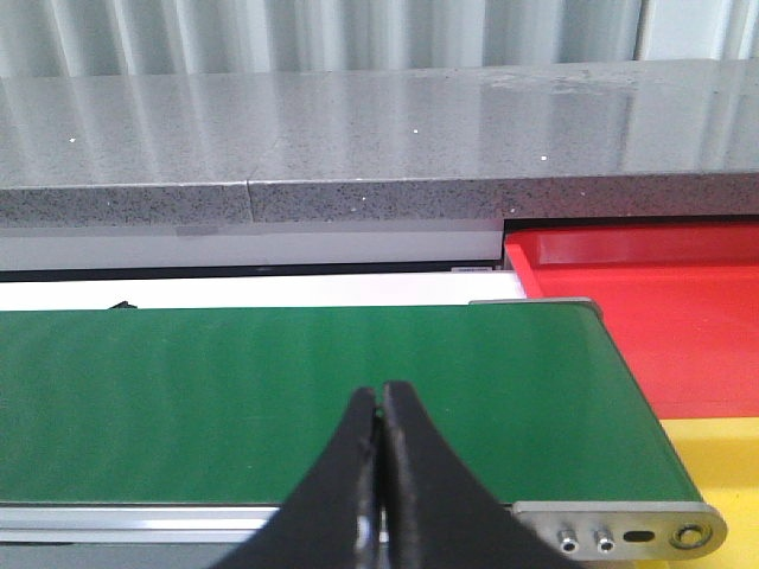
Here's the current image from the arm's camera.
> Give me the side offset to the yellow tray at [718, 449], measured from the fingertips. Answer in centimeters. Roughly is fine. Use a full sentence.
The lateral shift required before the jaws line up with the yellow tray at [718, 449] is 18cm right.
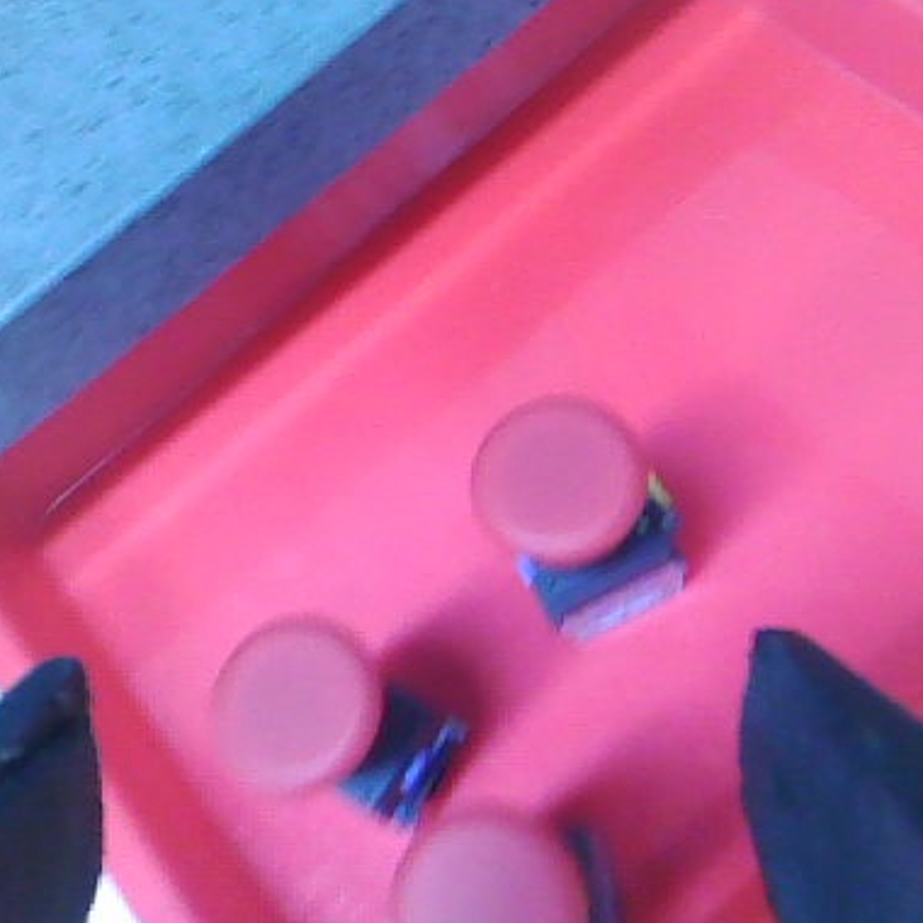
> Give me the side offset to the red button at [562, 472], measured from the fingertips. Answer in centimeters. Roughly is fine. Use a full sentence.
The lateral shift required before the jaws line up with the red button at [562, 472] is 3cm right.
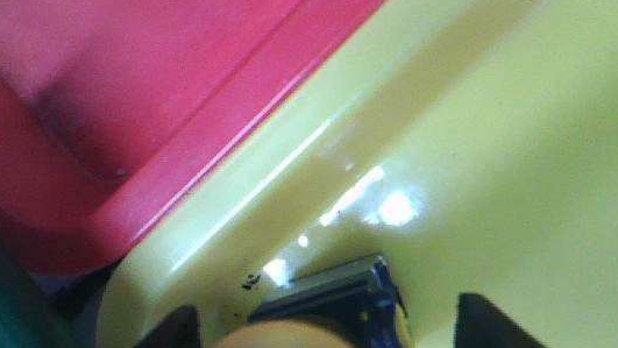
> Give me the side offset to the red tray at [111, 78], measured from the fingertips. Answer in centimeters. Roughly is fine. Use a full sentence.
The lateral shift required before the jaws line up with the red tray at [111, 78] is 7cm left.
